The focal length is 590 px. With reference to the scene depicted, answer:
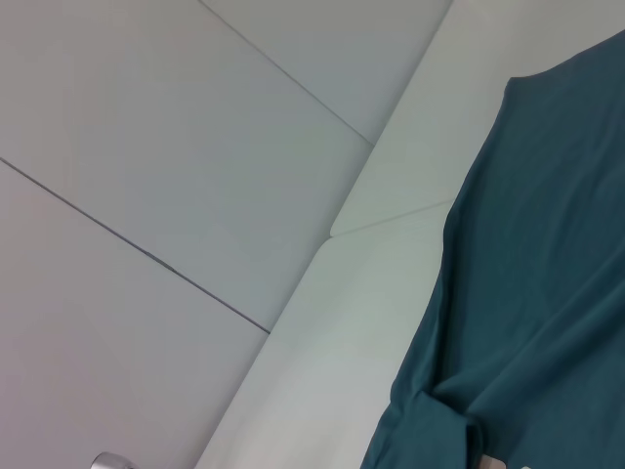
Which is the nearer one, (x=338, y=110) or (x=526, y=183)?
(x=526, y=183)

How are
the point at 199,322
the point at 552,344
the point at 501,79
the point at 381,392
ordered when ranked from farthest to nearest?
the point at 199,322 > the point at 501,79 > the point at 381,392 > the point at 552,344

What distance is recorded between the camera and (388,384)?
22.45 inches

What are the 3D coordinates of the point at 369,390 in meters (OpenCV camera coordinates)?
(0.052, 0.153, 0.593)

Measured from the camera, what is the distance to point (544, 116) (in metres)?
0.614

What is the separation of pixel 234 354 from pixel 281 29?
53.7 centimetres

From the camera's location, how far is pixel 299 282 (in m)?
0.966

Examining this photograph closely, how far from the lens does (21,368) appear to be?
782 millimetres

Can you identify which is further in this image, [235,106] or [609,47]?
[235,106]

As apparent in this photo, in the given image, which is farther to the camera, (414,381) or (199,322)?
(199,322)

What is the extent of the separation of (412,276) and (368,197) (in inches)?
11.12

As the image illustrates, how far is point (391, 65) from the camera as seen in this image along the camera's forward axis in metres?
1.090

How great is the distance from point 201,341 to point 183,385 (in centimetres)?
6.8

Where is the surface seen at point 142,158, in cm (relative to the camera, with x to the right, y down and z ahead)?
(-25.8, -11.5, 87.4)

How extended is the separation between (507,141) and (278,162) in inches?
16.71

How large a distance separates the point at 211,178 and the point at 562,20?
53.0cm

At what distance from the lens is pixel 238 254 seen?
36.57 inches

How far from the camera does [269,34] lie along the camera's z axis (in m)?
0.981

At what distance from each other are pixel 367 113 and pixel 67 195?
520mm

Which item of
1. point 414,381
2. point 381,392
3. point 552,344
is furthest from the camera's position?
point 381,392

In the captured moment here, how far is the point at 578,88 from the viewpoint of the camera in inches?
23.50

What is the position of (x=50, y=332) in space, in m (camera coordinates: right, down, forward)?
(-0.359, 0.128, 0.801)

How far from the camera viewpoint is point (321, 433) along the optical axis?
0.620m
